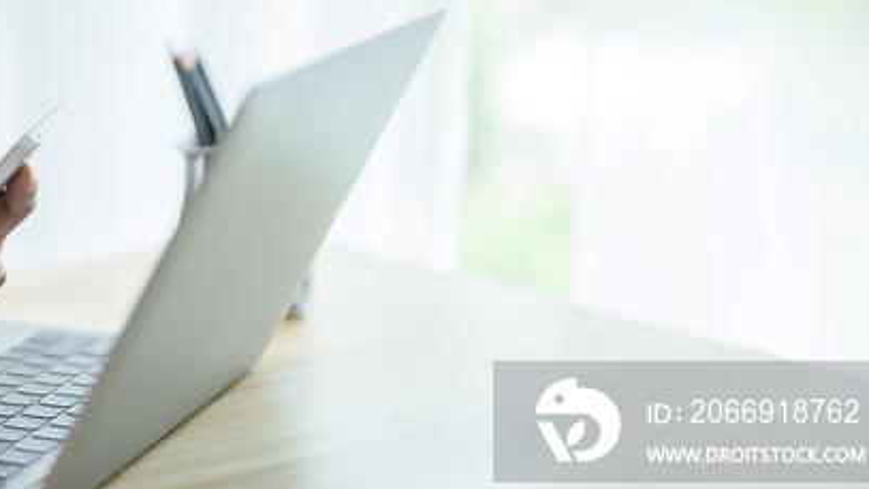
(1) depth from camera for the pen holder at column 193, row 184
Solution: Maybe 4.8 feet.
